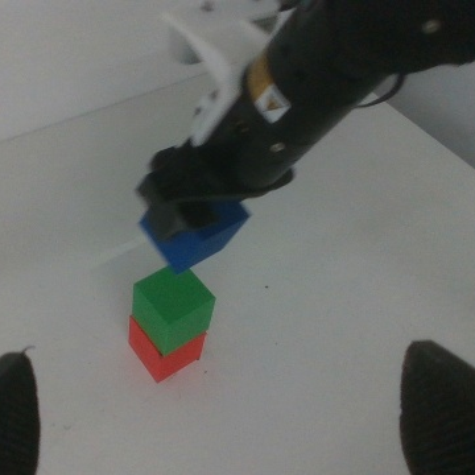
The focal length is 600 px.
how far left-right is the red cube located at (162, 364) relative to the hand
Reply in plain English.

The arm's lateral step to align the jaws with the red cube located at (162, 364) is 3.6 centimeters to the left.

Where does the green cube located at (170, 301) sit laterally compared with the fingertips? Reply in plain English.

To be in line with the green cube located at (170, 301), the fingertips should slide 2.7 centimeters to the left.

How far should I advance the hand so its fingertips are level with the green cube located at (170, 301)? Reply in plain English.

Along the gripper's pointing direction, the green cube located at (170, 301) lies ahead of the fingertips by 33.2 centimeters.

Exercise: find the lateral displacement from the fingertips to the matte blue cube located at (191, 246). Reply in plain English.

Compared with the fingertips, the matte blue cube located at (191, 246) sits off to the side by 0.9 centimeters to the left.

